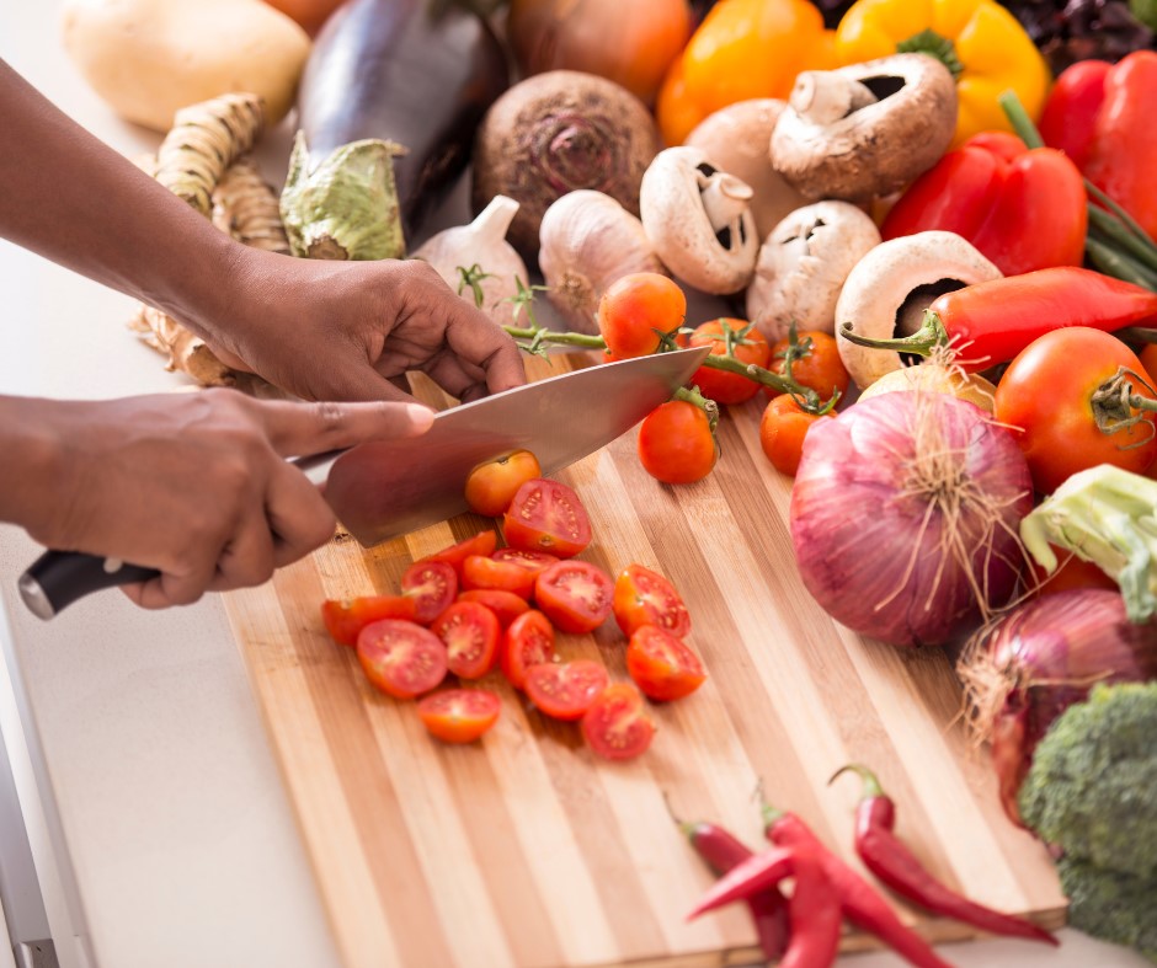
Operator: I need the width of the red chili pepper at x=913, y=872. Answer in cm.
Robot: Roughly 1.2 cm
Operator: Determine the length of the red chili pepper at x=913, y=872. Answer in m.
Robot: Roughly 0.098 m
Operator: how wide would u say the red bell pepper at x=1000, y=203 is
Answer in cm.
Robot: Roughly 8.4 cm
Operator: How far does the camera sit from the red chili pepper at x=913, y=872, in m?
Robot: Roughly 0.632 m
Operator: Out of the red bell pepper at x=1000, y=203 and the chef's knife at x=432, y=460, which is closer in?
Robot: The chef's knife
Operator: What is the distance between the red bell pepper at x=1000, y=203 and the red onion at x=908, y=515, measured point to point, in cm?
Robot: Roughly 23.1 cm
